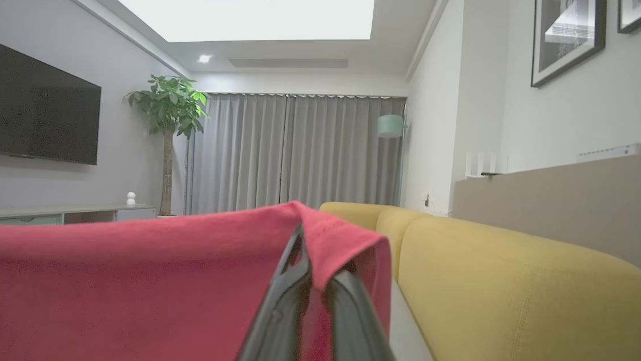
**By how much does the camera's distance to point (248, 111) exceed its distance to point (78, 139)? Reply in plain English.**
By about 157 centimeters.

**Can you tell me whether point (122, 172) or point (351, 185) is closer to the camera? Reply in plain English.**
Point (122, 172) is closer to the camera.

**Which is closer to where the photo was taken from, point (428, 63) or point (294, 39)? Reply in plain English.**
Should be point (428, 63).

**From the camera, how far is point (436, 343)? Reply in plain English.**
Somewhere near 75 centimeters.

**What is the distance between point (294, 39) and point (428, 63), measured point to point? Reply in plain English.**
My estimate is 137 centimeters.

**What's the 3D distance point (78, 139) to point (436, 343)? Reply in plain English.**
About 288 centimeters.

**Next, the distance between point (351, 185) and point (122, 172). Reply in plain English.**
Close to 255 centimeters.

